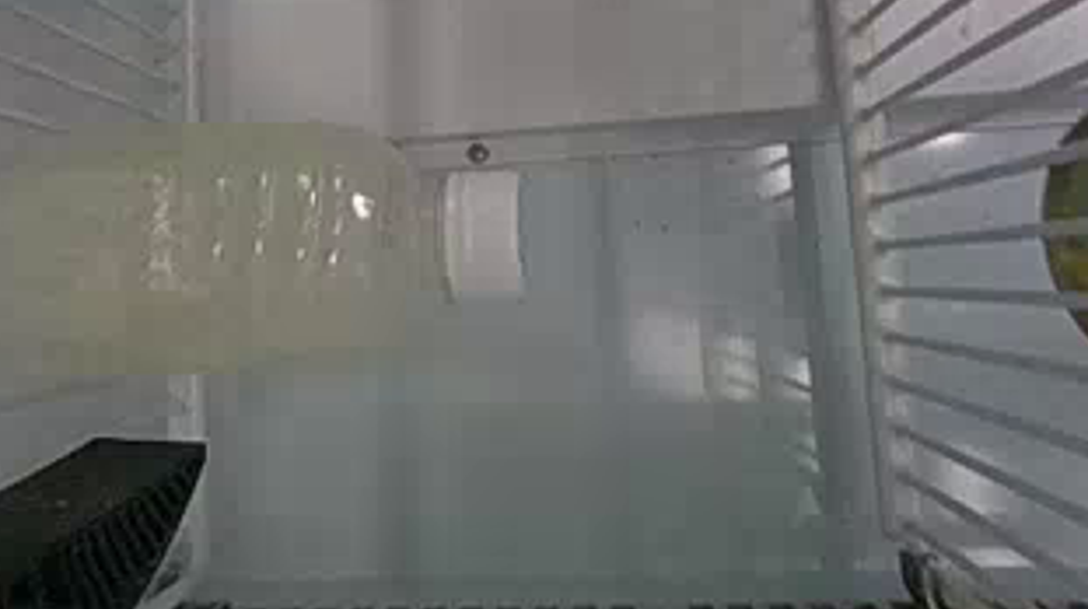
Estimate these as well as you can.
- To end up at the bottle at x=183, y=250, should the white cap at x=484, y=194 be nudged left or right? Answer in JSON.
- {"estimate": "left"}
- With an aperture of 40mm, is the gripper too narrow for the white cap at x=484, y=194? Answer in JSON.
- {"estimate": false}
